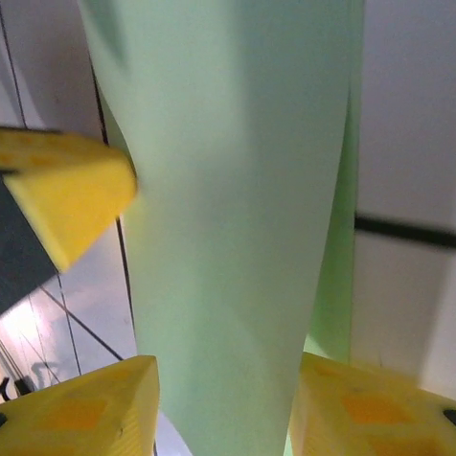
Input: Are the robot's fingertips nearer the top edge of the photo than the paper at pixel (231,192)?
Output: no
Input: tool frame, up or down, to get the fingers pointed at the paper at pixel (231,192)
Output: up
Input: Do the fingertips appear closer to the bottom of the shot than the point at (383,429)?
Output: no
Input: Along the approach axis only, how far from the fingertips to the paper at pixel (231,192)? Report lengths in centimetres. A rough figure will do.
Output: around 3 cm
